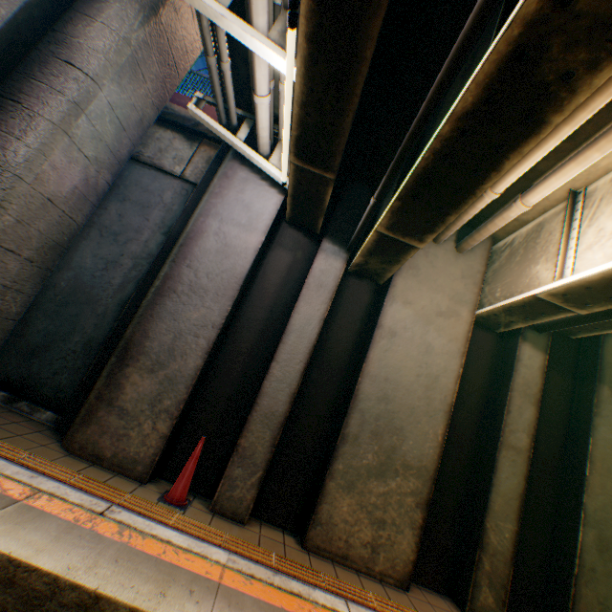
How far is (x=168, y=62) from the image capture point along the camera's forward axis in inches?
200

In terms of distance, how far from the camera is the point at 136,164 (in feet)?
20.3

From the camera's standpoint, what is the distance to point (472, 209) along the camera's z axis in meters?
4.44

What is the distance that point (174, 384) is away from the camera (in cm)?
445

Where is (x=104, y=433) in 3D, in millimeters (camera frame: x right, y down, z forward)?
(-2762, 1752, 4199)

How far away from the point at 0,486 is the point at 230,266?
357 cm

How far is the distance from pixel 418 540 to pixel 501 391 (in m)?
2.63

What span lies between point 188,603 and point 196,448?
1.83 metres

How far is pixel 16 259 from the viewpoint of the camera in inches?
154

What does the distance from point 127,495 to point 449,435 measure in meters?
4.69

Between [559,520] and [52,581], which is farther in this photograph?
[559,520]

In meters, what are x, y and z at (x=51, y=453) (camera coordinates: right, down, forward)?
(-3.23, 1.87, 3.88)

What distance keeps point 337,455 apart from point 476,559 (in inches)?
93.7

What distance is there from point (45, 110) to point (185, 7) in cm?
301

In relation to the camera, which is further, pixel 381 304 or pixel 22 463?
pixel 381 304

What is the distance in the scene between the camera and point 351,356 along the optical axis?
5184 mm

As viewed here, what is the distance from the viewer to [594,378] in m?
5.18

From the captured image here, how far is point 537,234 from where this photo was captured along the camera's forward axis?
4691 mm

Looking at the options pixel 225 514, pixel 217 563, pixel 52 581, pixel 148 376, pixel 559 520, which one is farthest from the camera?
pixel 559 520

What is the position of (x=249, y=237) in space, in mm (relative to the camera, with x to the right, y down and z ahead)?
(-955, -1148, 5137)

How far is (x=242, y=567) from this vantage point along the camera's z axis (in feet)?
10.4

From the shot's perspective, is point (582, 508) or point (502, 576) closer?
point (502, 576)

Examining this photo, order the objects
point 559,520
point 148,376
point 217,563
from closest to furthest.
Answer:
point 217,563
point 148,376
point 559,520
